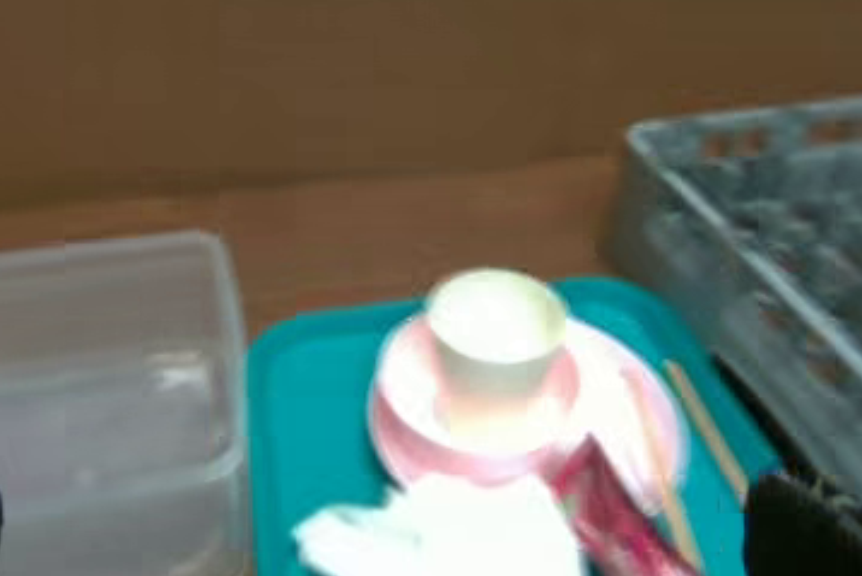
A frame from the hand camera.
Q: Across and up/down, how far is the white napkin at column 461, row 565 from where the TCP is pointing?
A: right: 4.3 centimeters; down: 25.7 centimeters
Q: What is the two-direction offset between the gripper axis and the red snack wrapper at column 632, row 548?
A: right: 12.6 centimeters; down: 24.3 centimeters
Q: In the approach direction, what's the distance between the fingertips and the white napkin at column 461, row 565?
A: 20.4 centimeters
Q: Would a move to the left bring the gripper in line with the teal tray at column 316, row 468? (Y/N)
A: Y
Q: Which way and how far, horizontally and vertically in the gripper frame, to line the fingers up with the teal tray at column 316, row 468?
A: left: 3.5 centimeters; down: 26.9 centimeters
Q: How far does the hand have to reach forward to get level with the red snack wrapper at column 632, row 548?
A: 20.2 centimeters
